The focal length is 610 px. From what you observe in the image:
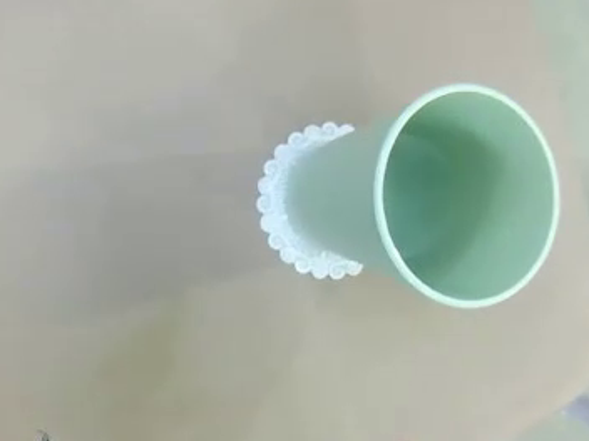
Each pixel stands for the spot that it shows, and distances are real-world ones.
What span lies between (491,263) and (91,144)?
230mm

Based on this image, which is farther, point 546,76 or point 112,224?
point 546,76

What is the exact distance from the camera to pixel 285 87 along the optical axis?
37.5 centimetres

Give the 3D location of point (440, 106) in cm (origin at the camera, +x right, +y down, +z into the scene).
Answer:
(6.2, -4.9, 25.0)

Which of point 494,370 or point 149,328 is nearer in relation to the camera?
point 149,328

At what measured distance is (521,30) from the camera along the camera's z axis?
0.425 metres

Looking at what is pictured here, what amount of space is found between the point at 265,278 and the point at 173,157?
3.65 inches

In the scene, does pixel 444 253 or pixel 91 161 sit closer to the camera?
pixel 444 253

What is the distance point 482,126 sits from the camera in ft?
0.851

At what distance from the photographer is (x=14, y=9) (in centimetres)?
32.6

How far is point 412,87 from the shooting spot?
399 millimetres

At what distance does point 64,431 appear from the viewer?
0.342m

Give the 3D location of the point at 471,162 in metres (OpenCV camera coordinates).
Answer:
(0.087, -0.029, 0.291)

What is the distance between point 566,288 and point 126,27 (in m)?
0.366

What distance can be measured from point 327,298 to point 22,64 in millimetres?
238

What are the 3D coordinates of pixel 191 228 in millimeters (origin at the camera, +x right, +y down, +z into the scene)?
(-61, 4, 361)

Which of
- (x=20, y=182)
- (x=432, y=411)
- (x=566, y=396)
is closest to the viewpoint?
(x=20, y=182)

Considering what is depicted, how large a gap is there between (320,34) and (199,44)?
0.254 feet

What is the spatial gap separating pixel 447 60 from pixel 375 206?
0.229 m

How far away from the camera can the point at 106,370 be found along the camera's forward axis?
34.9 centimetres

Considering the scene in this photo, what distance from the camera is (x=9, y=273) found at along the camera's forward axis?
0.331 metres

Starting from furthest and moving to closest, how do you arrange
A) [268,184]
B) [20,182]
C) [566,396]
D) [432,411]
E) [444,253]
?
[566,396], [432,411], [268,184], [20,182], [444,253]

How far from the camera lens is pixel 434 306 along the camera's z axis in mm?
408
